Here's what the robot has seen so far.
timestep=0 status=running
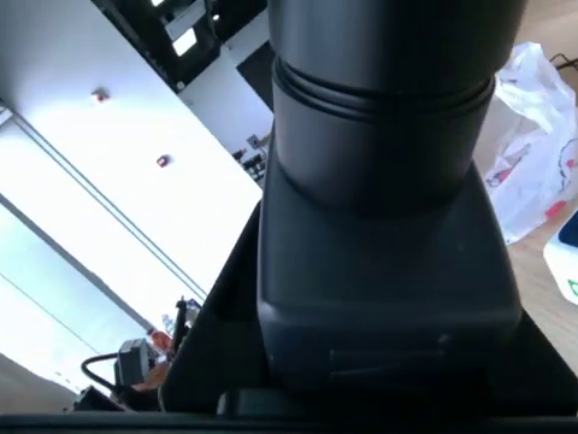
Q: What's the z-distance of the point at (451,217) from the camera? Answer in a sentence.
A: From the viewpoint of this photo, the point at (451,217) is 68 mm away.
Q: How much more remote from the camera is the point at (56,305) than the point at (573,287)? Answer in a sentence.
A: The front-to-back separation from the point at (573,287) back to the point at (56,305) is 2536 mm.
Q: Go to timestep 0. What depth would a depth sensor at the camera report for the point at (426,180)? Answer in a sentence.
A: The point at (426,180) appears at a camera distance of 64 mm.
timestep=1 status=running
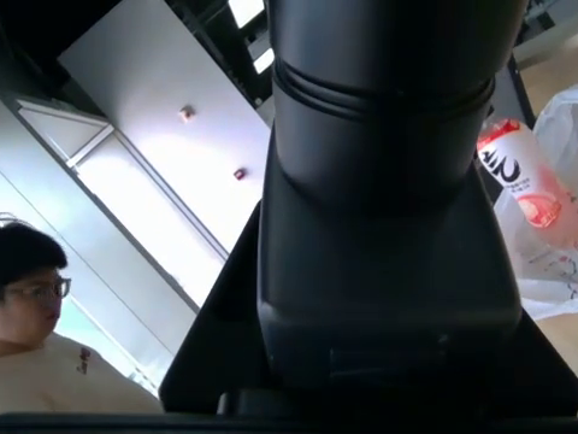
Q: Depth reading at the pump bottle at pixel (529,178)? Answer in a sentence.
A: In this image, the depth of the pump bottle at pixel (529,178) is roughly 439 mm.
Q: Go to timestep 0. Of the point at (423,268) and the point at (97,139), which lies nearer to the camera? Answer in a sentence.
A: Measured from the camera, the closer of the point at (423,268) and the point at (97,139) is the point at (423,268).
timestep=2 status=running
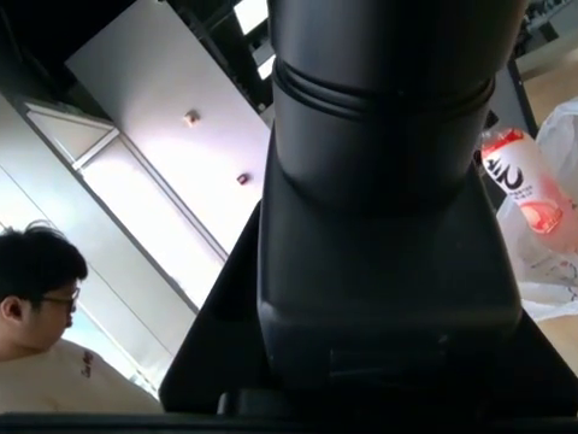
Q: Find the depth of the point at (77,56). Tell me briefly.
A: The point at (77,56) sits 3908 mm from the camera.
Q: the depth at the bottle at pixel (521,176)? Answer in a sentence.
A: From the lens, the bottle at pixel (521,176) is about 456 mm away.
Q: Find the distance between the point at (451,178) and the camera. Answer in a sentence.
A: From the viewpoint of this photo, the point at (451,178) is 67 mm away.
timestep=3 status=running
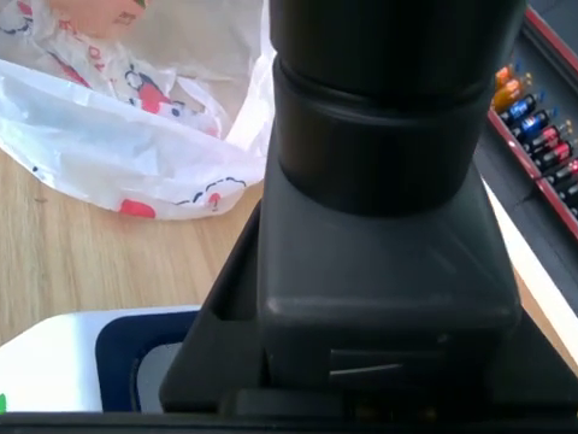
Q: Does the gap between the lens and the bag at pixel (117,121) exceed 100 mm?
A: Yes.
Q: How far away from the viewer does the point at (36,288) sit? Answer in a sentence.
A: The distance from the camera to the point at (36,288) is 178 mm.
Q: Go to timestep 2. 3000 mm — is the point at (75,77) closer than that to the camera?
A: No.
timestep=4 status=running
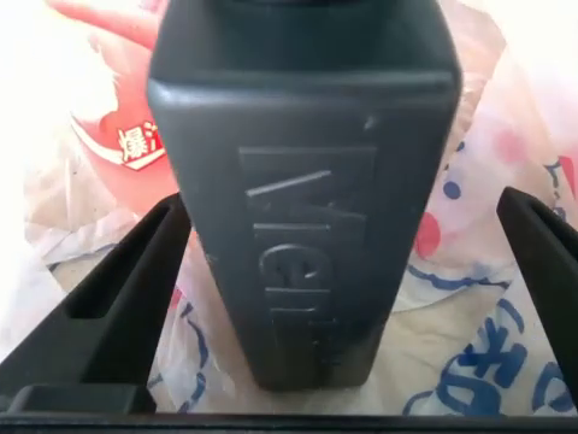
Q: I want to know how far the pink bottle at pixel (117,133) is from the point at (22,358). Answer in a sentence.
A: Between the pink bottle at pixel (117,133) and the point at (22,358), the distance is 63 mm.
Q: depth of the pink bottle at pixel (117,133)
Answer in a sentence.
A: The pink bottle at pixel (117,133) sits 111 mm from the camera.
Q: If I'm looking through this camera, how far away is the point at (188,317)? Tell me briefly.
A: The point at (188,317) sits 126 mm from the camera.
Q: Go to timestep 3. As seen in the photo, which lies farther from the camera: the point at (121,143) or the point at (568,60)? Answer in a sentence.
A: When the point at (121,143) and the point at (568,60) are compared by camera distance, the farther is the point at (568,60).
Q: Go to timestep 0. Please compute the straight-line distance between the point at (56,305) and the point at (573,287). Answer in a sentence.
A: Taking depth into account, the point at (56,305) and the point at (573,287) are 3136 mm apart.
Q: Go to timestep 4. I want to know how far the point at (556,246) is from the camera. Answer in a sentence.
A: Relative to the camera, the point at (556,246) sits at a depth of 89 mm.
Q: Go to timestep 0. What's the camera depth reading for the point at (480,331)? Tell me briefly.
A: The camera depth at the point at (480,331) is 57 mm.
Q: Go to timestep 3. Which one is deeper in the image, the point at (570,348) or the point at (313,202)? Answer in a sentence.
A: Of the two, the point at (313,202) and the point at (570,348), the farther is the point at (570,348).
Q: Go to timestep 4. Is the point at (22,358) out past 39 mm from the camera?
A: Yes.
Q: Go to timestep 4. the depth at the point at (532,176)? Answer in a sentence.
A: From where the picture was taken, the point at (532,176) is about 142 mm away.
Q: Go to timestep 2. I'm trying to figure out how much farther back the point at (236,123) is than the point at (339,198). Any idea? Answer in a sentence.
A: The depth of the point at (236,123) exceeds that of the point at (339,198) by 3868 mm.
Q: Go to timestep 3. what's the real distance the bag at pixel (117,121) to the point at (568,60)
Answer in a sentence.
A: Taking depth into account, the bag at pixel (117,121) and the point at (568,60) are 1844 mm apart.
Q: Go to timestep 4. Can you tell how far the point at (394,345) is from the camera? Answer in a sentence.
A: In camera coordinates, the point at (394,345) has a depth of 116 mm.
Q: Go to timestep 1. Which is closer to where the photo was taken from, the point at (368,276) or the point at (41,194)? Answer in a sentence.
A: Comparing the point at (368,276) and the point at (41,194), the smaller distance from the camera belongs to the point at (368,276).
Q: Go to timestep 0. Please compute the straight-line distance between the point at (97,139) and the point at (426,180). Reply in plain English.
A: Straight-line distance, the point at (97,139) to the point at (426,180): 3875 mm.
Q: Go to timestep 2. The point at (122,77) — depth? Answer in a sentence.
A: The point at (122,77) appears at a camera distance of 3920 mm.
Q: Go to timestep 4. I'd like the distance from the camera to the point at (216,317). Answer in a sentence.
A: The estimated depth of the point at (216,317) from the camera is 126 mm.
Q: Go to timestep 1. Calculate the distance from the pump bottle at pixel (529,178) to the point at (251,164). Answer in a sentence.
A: Taking depth into account, the pump bottle at pixel (529,178) and the point at (251,164) are 3567 mm apart.
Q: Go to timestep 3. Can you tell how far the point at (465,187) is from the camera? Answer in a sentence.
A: The picture puts the point at (465,187) at a depth of 73 mm.
